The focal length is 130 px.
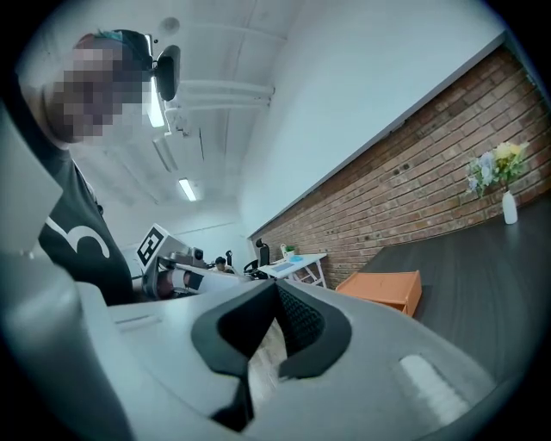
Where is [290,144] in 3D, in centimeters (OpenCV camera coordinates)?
(15.7, -78.9, 127.4)

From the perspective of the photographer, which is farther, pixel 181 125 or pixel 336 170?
pixel 181 125

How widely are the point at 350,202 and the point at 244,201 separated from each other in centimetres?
295.3

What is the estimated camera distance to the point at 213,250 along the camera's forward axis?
3.94 meters

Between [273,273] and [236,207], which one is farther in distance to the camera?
[236,207]

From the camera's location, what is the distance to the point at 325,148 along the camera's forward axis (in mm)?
906

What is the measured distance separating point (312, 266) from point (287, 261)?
32.1 centimetres

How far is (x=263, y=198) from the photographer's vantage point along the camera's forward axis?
88.27 inches

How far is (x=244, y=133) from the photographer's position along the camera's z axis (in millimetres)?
2127

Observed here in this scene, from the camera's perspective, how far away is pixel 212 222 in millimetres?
4099

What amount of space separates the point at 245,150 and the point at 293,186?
6.012 feet

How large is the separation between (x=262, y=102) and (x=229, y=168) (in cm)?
197.3

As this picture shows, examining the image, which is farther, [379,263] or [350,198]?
[350,198]

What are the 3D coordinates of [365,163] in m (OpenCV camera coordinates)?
(0.630, -0.389, 0.773)

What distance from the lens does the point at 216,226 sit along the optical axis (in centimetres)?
411.9

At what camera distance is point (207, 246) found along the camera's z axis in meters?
3.88

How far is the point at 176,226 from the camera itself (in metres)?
3.63

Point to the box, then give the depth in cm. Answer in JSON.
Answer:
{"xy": [384, 291], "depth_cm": 27.0}
